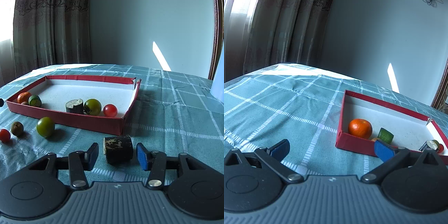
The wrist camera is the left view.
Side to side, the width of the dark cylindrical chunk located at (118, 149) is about 1.4 inches.
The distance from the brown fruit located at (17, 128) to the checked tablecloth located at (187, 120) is 13.1 inches.
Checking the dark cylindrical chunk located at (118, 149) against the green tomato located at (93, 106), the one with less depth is the dark cylindrical chunk.
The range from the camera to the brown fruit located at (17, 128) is 7.2 inches.
